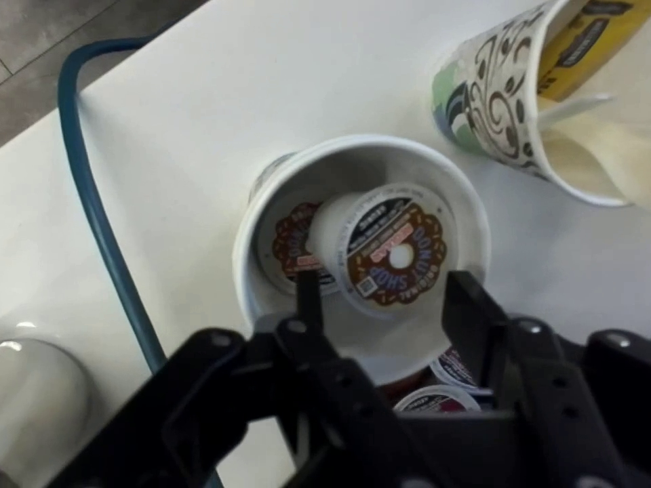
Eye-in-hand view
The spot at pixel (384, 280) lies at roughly 17.7 cm from the camera.
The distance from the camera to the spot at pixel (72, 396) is 25.2 cm.
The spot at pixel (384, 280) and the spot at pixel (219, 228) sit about 12.7 cm from each other.
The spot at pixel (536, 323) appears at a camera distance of 13.2 cm.
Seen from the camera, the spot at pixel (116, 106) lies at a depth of 24.6 cm.
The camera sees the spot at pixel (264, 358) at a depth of 12.0 cm.
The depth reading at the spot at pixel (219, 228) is 27.4 cm.
